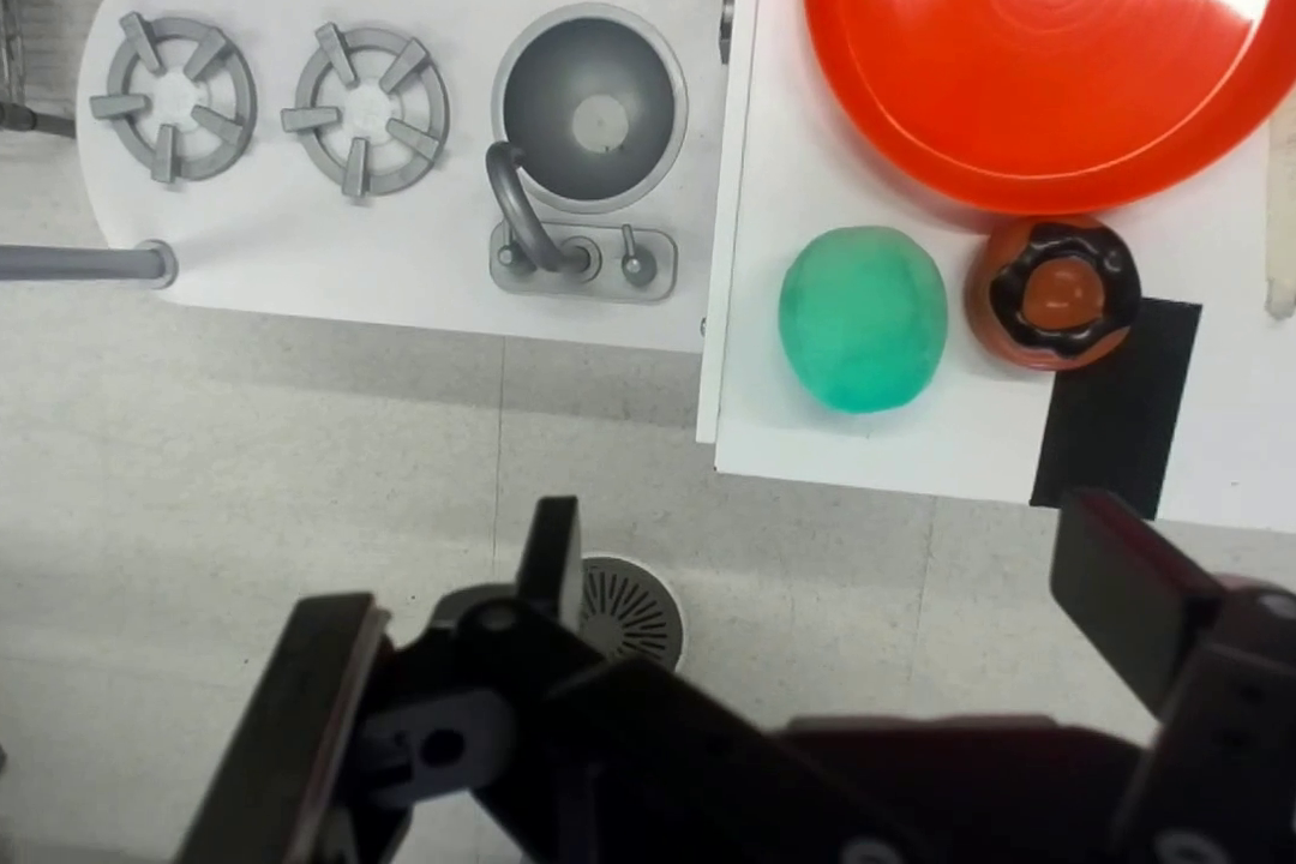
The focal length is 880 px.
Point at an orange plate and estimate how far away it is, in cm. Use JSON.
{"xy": [1049, 109], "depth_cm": 33.1}
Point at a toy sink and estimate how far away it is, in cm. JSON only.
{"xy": [592, 101], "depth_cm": 74.6}
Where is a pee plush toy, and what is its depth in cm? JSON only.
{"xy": [863, 317], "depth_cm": 30.4}
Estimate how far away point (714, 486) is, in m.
1.210
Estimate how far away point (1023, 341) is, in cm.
32.9
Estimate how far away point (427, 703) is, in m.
0.108
